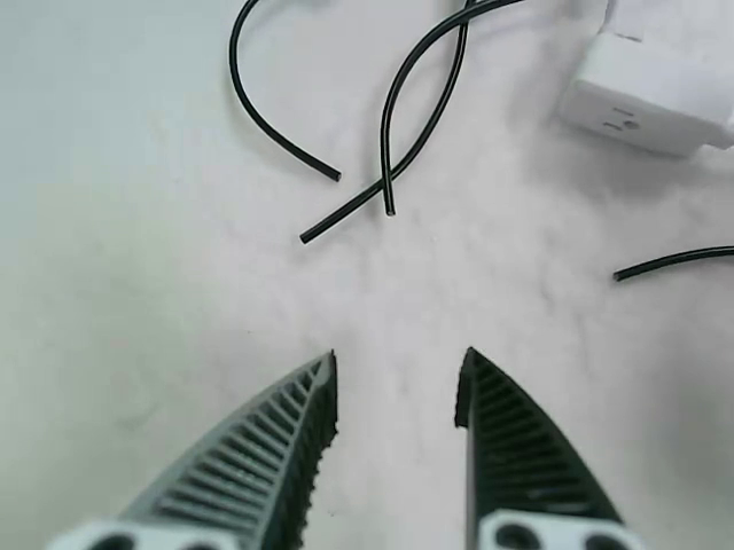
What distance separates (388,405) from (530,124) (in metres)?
0.119

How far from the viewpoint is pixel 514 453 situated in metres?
0.094

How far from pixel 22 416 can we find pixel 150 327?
2.57 inches

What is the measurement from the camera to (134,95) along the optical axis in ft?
0.799

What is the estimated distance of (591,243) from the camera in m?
0.184

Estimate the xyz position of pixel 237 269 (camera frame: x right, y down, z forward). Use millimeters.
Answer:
(-53, -2, 210)

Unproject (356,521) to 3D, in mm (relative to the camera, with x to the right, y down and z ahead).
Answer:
(-4, 84, 177)

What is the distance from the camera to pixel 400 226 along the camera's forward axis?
200 millimetres

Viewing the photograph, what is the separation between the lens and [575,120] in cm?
18.9

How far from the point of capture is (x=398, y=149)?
20.8 cm

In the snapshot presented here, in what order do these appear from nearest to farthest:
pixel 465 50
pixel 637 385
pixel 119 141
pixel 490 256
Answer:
pixel 637 385, pixel 490 256, pixel 465 50, pixel 119 141

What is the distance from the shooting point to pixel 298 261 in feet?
0.674

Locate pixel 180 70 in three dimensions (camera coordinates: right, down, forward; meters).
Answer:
(-0.087, -0.095, 0.242)

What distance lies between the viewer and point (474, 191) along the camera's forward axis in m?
0.198

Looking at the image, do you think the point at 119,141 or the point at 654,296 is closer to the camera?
the point at 654,296

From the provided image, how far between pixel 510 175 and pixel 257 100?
115 millimetres

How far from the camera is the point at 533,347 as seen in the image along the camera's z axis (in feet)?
0.588

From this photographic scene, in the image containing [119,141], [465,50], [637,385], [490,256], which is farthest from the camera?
[119,141]

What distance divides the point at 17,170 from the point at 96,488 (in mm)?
153

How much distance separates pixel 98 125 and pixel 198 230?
0.261ft

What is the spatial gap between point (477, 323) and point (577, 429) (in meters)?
0.047

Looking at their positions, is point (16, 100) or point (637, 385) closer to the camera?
point (637, 385)

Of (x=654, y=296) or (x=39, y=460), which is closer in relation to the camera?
(x=654, y=296)
